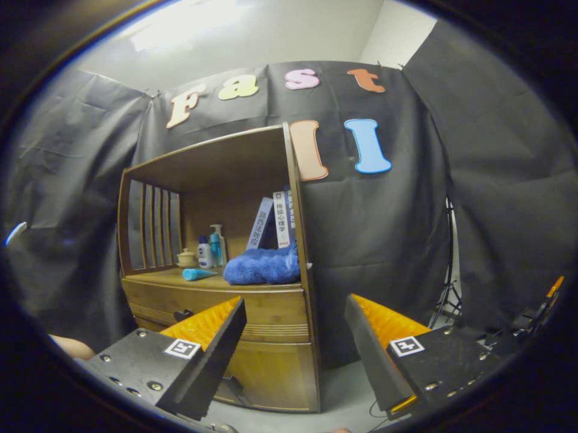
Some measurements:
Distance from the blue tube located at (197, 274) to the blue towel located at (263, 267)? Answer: 21.0 centimeters
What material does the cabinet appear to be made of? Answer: Wood
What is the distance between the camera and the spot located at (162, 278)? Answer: 47.1 centimeters
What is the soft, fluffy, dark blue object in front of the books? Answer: A towel
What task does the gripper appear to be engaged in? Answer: Possibly handling or tidying items on a cabinet
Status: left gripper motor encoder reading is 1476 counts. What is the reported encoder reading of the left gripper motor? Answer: The reported encoder reading of the left gripper motor is 1476 counts.
